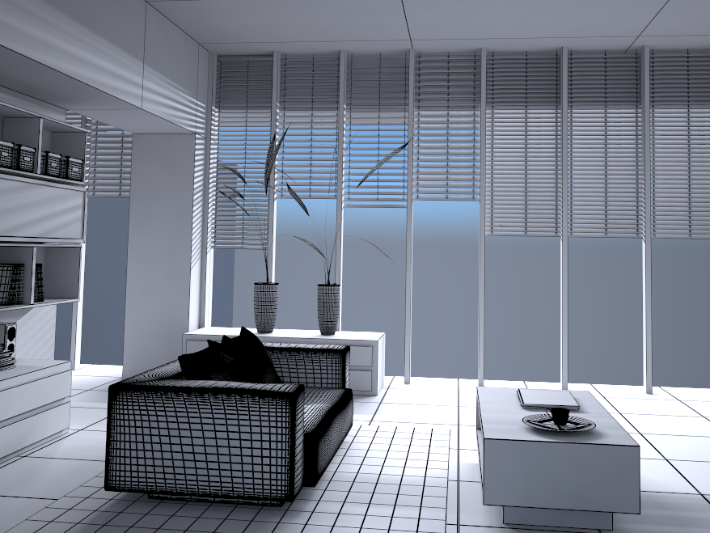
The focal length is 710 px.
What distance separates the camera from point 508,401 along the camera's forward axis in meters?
3.90

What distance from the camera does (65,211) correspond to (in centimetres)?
496

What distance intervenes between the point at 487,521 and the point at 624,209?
390 centimetres

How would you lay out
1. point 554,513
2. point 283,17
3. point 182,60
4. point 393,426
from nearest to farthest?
point 554,513 → point 393,426 → point 283,17 → point 182,60

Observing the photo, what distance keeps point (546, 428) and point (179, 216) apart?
4240 millimetres

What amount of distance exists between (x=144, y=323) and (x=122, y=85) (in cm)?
237

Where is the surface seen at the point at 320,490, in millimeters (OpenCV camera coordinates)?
(-167, 1095, 3630)

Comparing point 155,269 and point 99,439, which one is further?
point 155,269

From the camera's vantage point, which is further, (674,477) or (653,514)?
(674,477)

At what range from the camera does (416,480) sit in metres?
3.81

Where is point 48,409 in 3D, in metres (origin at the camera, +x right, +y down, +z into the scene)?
(-1.83, 0.84, 4.40)

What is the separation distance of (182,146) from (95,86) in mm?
1814

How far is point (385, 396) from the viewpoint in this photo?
593cm

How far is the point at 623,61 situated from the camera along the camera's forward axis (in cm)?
626

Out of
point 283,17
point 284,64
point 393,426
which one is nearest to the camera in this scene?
point 393,426

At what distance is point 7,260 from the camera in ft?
15.4

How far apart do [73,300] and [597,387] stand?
14.6ft

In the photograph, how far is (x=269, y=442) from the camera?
327 centimetres

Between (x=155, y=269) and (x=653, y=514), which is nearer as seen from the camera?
(x=653, y=514)

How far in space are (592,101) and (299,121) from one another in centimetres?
272

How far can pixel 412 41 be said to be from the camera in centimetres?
620

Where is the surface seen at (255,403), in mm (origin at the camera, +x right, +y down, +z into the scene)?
(-446, 610, 3275)

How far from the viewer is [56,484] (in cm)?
368
